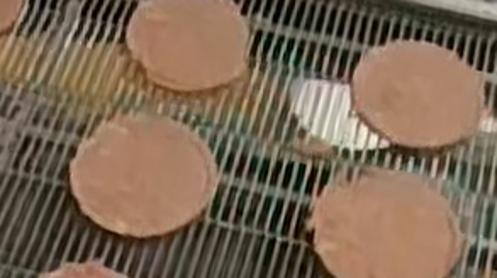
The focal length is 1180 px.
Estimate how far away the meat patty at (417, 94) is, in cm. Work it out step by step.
Edges: (350, 94), (484, 94)
Physical size ≈ 8.7 cm
Apparent size = 484 - 350 = 134 px
Distance = focal length × physical size / apparent size = 1180 × 8.7 / 134 = 76.6 cm
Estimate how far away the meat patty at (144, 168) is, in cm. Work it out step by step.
Edges: (68, 175), (218, 175)
Physical size ≈ 9.2 cm
Apparent size = 218 - 68 = 150 px
Distance = focal length × physical size / apparent size = 1180 × 9.2 / 150 = 72.4 cm
